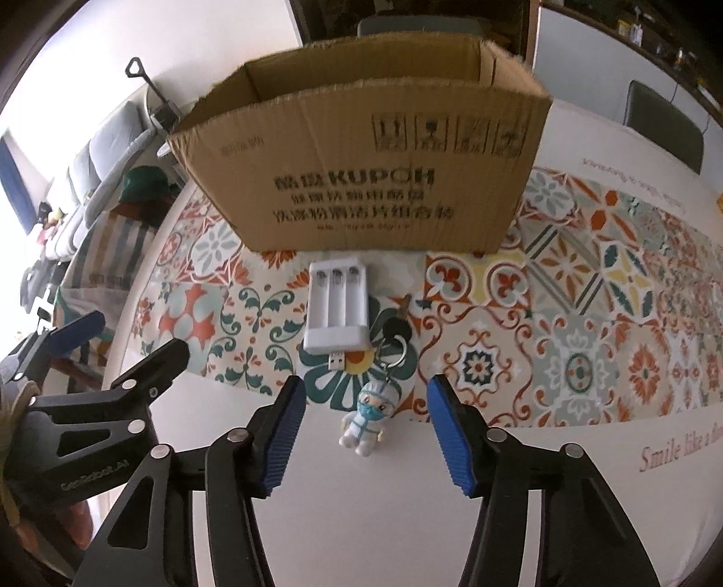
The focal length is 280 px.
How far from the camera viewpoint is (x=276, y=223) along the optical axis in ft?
0.682

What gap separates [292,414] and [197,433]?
0.557ft

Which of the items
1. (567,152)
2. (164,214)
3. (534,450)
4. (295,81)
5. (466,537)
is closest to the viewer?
(534,450)

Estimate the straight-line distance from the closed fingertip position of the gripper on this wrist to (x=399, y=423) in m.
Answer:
0.070

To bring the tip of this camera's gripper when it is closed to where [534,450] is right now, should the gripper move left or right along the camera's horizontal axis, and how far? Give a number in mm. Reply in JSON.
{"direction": "right", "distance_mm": 52}

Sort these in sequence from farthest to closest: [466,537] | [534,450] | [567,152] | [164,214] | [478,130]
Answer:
[164,214] > [567,152] > [466,537] > [478,130] > [534,450]

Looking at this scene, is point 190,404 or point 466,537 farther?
point 190,404

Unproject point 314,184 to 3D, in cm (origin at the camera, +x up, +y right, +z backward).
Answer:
(8.1, -3.3, -16.4)

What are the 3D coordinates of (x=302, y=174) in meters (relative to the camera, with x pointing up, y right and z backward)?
(0.085, -0.040, -0.156)

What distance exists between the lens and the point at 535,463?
0.063 metres

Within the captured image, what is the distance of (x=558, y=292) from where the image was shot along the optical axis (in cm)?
19.9

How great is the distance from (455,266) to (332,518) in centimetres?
22.0

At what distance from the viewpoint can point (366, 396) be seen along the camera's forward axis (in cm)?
16.9

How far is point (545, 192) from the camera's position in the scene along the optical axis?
24.2cm

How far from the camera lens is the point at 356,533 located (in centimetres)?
15.2

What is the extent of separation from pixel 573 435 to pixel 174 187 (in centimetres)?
225.9

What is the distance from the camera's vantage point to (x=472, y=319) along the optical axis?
0.664ft

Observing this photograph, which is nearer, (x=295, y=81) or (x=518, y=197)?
(x=518, y=197)

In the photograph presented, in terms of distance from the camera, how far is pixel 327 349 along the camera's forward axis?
0.197m

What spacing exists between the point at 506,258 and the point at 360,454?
19.5 centimetres

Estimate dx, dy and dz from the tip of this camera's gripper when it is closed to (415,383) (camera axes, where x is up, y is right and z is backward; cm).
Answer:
(-1.5, 3.4, -6.2)

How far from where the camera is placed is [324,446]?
182 millimetres

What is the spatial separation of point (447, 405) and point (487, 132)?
0.131m

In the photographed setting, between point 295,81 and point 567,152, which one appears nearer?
point 295,81

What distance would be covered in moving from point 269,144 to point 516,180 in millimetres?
147

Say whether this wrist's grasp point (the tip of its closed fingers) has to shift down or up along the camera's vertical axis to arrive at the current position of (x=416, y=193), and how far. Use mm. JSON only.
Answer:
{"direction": "up", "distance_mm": 111}

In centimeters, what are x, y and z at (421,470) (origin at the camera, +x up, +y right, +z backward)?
(-10.9, 3.8, -16.6)
